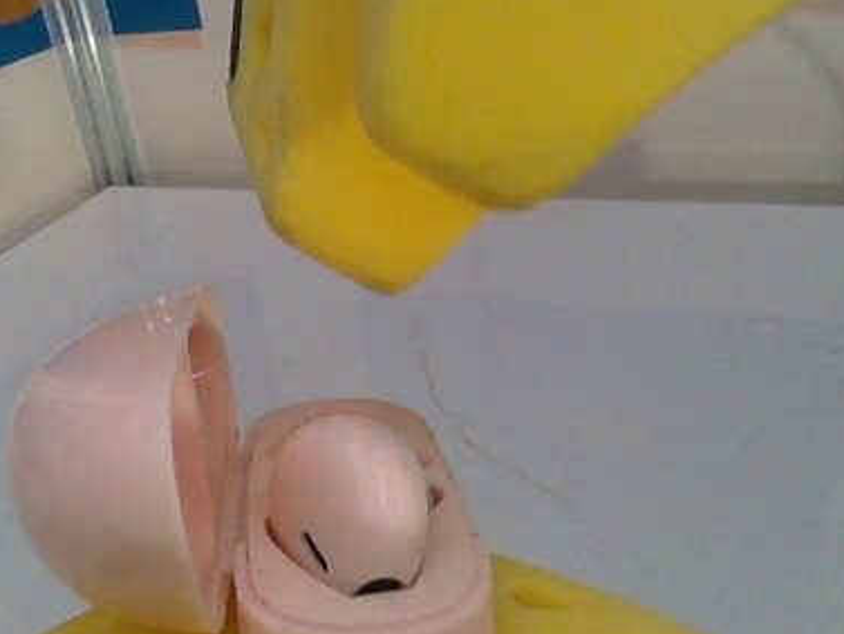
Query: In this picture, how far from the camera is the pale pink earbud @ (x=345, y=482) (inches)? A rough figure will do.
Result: 3 in
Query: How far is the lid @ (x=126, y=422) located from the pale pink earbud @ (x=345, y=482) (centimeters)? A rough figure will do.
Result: 2 cm
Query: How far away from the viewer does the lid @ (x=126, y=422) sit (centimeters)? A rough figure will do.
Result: 6 cm
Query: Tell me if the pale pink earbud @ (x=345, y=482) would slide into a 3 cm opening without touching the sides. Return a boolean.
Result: True
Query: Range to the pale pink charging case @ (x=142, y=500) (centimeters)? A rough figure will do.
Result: 6 cm
